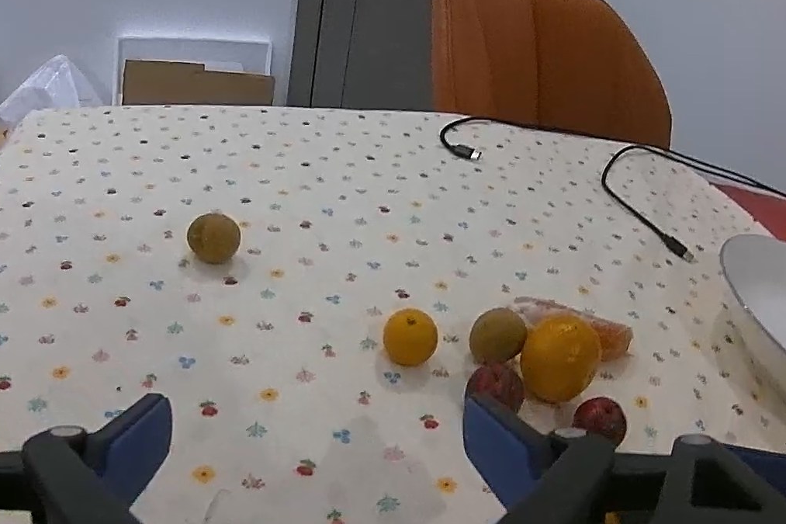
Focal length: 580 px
> If you edit the photo so the small orange fruit located at 410,334 and the brownish fruit located at 212,236 trade places, would the small orange fruit located at 410,334 then be on the right or left of the brownish fruit located at 212,236?
Left.
> After rotating the image a quarter turn to the right, would the small orange fruit located at 410,334 sit above or below the brownish fruit located at 212,236?
Below.
> If a scanner read this picture from top to bottom, which of the brownish fruit located at 212,236 or the dark red fruit located at 600,414 would get scanned first?
The brownish fruit.
